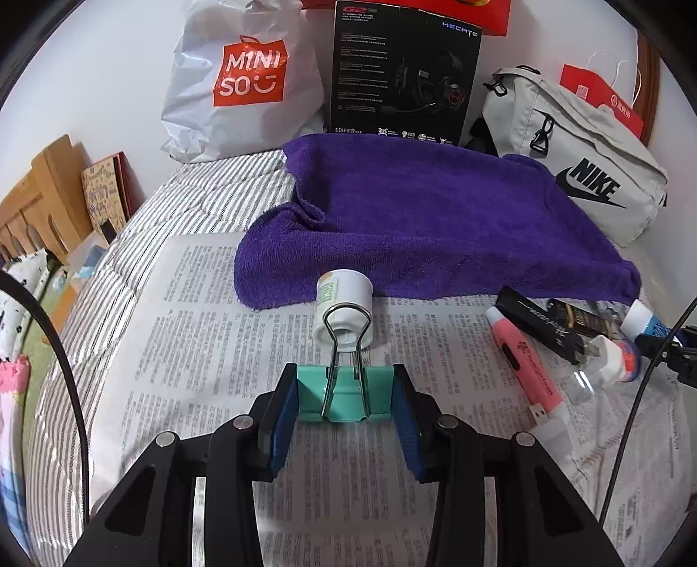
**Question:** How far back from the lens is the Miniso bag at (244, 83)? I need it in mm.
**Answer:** 213 mm

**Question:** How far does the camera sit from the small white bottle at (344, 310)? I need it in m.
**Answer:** 0.120 m

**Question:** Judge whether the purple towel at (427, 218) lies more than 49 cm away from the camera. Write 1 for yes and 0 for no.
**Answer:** 0

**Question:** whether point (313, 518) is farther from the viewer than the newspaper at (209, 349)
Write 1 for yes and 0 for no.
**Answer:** 0

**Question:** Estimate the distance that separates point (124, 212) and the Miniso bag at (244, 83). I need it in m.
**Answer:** 0.487 m

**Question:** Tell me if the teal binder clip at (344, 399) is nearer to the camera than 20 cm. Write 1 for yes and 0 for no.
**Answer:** 1

